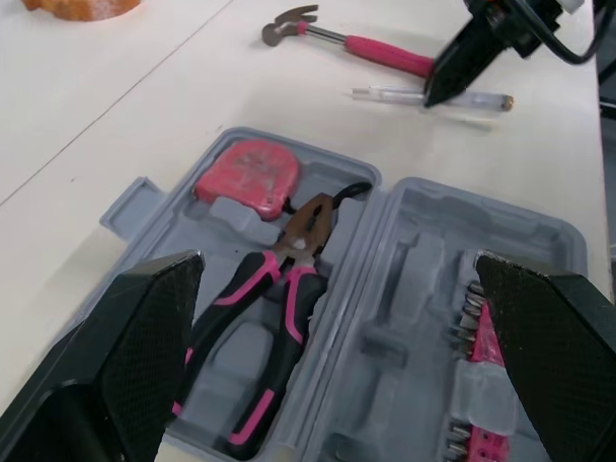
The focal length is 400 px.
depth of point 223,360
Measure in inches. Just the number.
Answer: 7.9
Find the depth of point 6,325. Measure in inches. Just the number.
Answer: 8.6
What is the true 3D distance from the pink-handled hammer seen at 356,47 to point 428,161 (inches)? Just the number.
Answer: 6.1
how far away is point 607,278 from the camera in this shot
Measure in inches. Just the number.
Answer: 9.8
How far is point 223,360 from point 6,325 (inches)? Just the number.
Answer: 5.0
